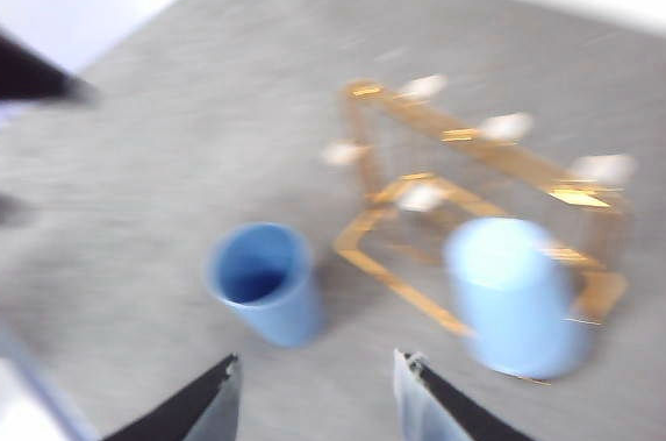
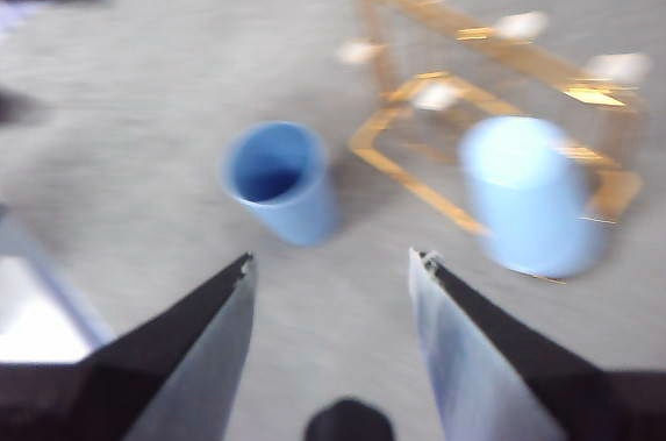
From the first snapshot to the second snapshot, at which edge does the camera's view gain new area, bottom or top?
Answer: bottom
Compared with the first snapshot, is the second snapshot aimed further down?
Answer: yes
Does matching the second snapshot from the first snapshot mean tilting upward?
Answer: no
